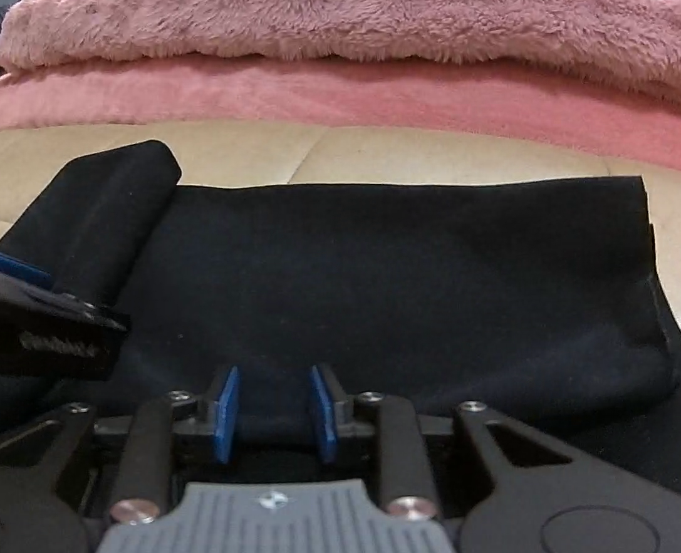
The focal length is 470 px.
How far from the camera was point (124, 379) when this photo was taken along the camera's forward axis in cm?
15.2

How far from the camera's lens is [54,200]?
21.7 cm

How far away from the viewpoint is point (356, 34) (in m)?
0.35

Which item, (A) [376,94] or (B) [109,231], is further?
(A) [376,94]

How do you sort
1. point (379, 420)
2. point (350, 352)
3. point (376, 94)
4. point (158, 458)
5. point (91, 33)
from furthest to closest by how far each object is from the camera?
point (91, 33), point (376, 94), point (350, 352), point (379, 420), point (158, 458)

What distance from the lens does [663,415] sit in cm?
12.2

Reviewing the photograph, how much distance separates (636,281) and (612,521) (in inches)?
5.30

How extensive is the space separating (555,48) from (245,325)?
1.008 feet

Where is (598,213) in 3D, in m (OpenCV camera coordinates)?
(0.104, -0.024, 0.164)

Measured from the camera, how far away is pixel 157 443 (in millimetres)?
70

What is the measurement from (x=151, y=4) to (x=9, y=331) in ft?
1.43

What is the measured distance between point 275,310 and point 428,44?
0.909ft

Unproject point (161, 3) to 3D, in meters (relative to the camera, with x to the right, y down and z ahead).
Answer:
(-0.179, -0.288, 0.402)

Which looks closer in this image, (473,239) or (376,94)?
(473,239)

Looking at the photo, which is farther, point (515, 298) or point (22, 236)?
point (22, 236)

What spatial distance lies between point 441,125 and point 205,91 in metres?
0.23

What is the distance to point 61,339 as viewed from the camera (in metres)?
0.13

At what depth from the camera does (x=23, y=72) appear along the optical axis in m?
0.51

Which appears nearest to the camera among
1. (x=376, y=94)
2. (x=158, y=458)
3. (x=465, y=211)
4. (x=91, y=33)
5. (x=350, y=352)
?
(x=158, y=458)

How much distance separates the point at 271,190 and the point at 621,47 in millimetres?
280

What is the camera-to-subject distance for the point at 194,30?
39.7 cm

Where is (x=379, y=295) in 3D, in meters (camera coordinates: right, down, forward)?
(0.015, 0.007, 0.172)

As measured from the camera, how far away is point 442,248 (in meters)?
0.18
